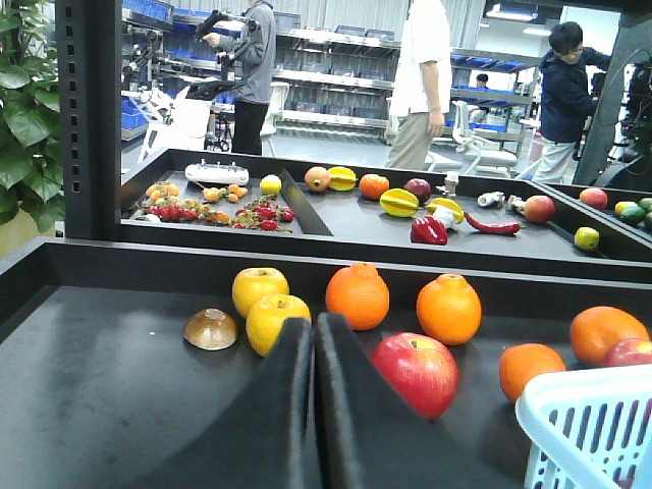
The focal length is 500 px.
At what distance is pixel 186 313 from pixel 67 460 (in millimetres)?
303

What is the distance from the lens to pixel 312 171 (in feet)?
4.947

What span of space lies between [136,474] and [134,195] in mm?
855

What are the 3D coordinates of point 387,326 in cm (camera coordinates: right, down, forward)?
(12.2, 16.1, 78.3)

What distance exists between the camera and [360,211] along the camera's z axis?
4.512 ft

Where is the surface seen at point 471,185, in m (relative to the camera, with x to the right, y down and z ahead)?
(0.521, -0.115, 1.633)

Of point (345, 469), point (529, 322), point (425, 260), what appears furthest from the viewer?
point (425, 260)

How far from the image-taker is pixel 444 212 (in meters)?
1.258

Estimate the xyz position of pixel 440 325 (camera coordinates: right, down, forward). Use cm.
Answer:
(18.7, 14.7, 72.3)

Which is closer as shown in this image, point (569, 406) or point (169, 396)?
point (569, 406)

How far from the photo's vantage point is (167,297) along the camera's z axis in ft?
2.631

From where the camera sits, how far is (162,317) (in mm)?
742

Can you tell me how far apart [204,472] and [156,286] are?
0.788 metres

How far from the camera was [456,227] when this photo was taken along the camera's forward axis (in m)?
1.326

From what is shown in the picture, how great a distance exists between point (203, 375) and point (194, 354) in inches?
1.95

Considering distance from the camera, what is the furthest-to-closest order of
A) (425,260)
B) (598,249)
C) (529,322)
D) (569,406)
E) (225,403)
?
1. (598,249)
2. (425,260)
3. (529,322)
4. (225,403)
5. (569,406)

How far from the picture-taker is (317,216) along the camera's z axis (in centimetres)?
115.6

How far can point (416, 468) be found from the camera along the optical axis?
0.062m

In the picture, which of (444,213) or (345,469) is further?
(444,213)

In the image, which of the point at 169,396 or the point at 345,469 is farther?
the point at 169,396

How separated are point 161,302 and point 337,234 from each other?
0.489m

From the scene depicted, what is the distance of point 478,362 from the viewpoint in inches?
28.11

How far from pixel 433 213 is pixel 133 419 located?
0.927 m
